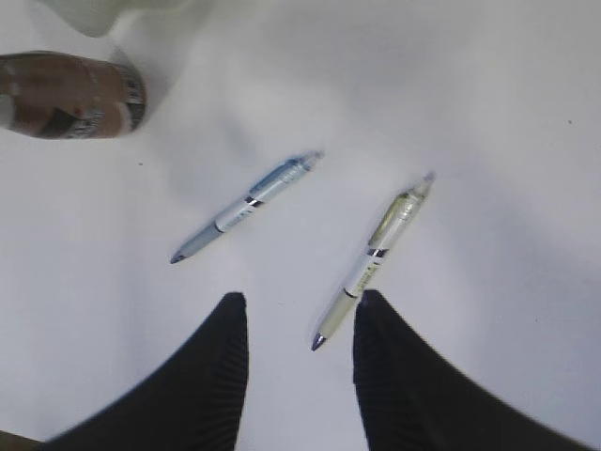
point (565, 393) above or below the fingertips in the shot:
Below.
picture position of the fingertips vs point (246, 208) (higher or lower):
Lower.
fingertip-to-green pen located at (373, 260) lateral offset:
5.3 centimetres right.
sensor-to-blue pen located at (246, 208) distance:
33.9 centimetres.
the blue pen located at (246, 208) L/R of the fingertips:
Left.
